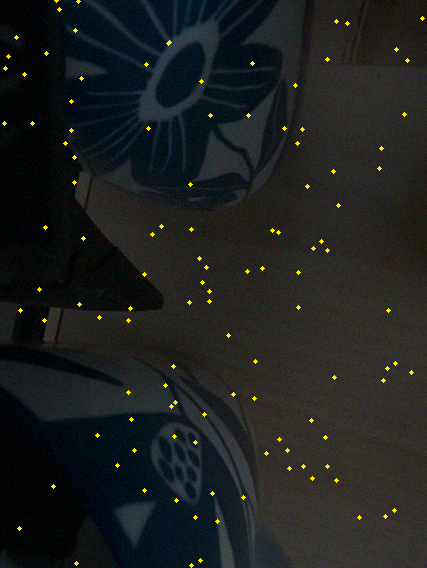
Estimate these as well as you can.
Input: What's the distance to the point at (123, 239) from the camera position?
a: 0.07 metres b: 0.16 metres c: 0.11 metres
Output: b
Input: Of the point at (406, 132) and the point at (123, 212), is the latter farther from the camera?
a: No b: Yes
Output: b
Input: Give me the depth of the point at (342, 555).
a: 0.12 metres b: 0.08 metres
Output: a
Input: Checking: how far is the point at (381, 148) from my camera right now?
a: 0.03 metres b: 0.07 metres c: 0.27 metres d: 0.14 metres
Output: d
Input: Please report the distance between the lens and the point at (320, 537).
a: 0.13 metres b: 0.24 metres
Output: a
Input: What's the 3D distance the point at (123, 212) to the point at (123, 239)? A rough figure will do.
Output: 0.01 metres
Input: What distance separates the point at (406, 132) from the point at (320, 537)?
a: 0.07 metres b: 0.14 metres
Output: b
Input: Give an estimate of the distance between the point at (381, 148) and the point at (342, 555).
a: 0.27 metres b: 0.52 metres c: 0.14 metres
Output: c
